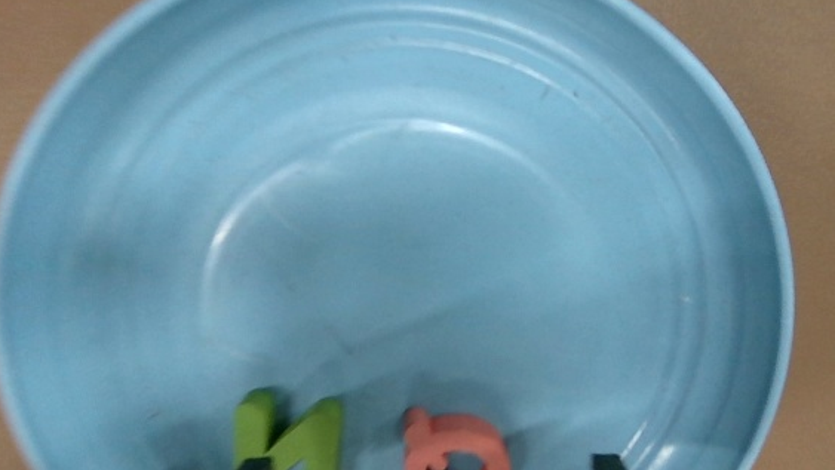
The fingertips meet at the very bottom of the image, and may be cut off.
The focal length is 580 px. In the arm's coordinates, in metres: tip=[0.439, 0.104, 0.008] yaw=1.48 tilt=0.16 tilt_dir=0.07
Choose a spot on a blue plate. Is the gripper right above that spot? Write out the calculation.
Blue plate: pixel (389, 169)
Going straight down, the gripper lands at: (433, 460)
Offset right in the picture ≈ -0.009 m
Offset up in the picture ≈ 0.085 m
Picture right, in the arm's axes = (cos(yaw), sin(yaw)) = (cos(1.48), sin(1.48)) = (0.091, 0.996)
Picture up, in the arm's axes = (-sin(yaw), cos(yaw)) = (-0.996, 0.091)
Move = offset right × picture right + offset up × picture up = -0.009 × (0.091, 0.996) + 0.085 × (-0.996, 0.091) = (-0.085, -0.001) m
Target = tip + move = (0.439, 0.104) + (-0.085, -0.001) = (0.354, 0.103) m
Length of the move = √((-0.085)² + (-0.001)²) = 0.085 m
Lined up (within 0.02 m)? 0.085 ≥ 0.02, so no
